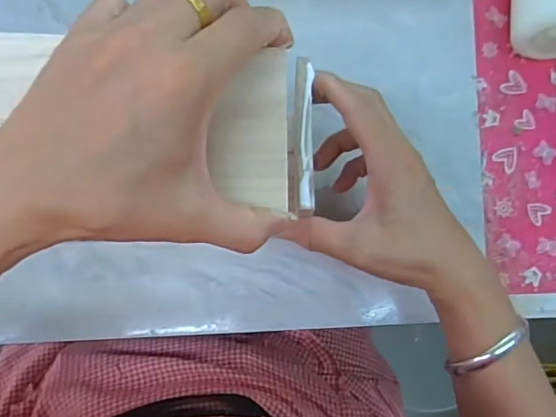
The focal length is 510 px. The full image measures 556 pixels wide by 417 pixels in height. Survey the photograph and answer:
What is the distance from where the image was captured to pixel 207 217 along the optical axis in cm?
23.6

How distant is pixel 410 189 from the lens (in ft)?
0.987

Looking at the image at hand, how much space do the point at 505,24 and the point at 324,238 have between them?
0.894 ft

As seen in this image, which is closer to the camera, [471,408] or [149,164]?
[149,164]

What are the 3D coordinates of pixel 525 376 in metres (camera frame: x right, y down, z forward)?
(0.155, 0.105, 0.297)

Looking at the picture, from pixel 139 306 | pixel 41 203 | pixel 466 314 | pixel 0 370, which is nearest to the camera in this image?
pixel 41 203

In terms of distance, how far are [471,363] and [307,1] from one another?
309 mm

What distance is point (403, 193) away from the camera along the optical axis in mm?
300

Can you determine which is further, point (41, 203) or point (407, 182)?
point (407, 182)

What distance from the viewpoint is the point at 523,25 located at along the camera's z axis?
402 mm

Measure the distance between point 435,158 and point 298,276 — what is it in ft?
0.480

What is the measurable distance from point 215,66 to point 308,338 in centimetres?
28.8

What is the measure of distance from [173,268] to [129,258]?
0.109 feet

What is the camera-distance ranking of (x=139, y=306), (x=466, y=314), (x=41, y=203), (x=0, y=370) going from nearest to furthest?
(x=41, y=203), (x=466, y=314), (x=139, y=306), (x=0, y=370)

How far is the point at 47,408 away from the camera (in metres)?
0.398

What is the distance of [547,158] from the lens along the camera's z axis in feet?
1.368

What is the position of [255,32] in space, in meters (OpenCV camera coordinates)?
(-0.009, -0.078, 0.239)

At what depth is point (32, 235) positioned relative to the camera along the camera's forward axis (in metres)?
0.213

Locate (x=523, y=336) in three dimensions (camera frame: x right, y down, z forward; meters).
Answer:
(0.156, 0.081, 0.303)

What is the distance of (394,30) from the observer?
0.418 m

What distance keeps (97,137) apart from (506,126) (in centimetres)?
34.2

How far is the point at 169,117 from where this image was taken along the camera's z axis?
0.719 ft

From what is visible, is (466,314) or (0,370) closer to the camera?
(466,314)
